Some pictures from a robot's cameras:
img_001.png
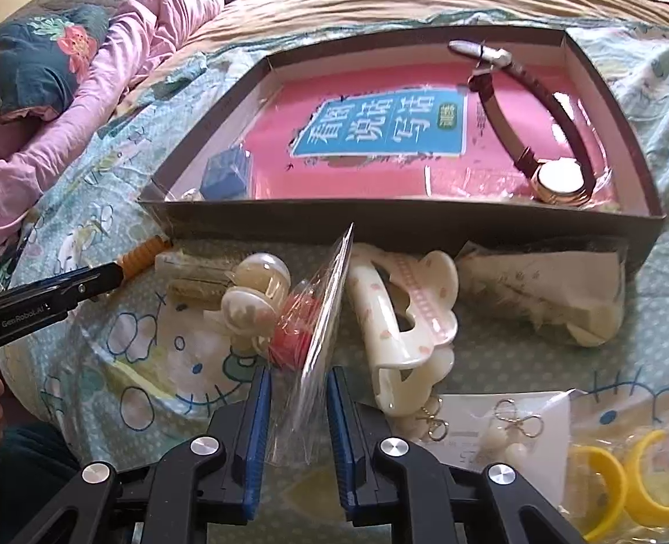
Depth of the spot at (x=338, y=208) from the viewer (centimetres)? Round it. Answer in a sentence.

I'd say 16 centimeters.

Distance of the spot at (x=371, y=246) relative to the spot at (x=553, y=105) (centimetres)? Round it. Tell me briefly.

11 centimeters

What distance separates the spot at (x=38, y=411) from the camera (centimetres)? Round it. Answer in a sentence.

It's about 24 centimeters away.

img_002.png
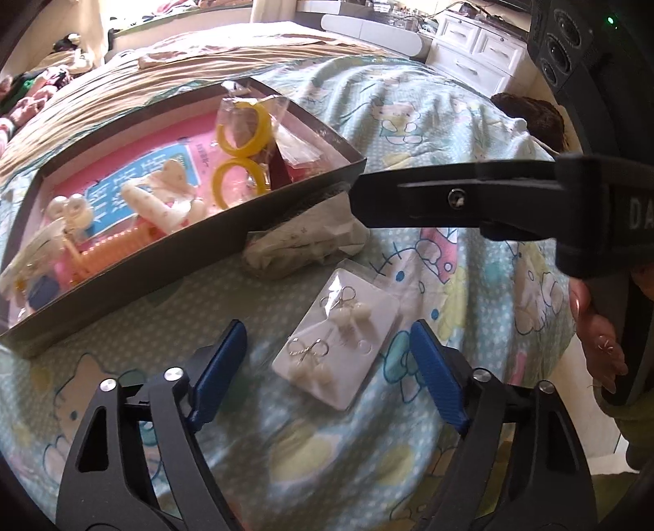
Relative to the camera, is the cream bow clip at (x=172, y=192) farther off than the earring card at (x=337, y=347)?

yes

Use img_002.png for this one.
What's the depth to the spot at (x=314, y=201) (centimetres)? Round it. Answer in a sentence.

The camera is 14 centimeters from the spot at (x=314, y=201).

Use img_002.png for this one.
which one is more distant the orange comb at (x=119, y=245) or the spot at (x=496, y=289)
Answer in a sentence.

I'd go with the spot at (x=496, y=289).

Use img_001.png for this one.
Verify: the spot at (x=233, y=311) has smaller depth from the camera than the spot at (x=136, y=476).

no

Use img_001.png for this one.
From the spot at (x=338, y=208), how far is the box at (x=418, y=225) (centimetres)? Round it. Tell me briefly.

Roughly 4 centimeters in a straight line.

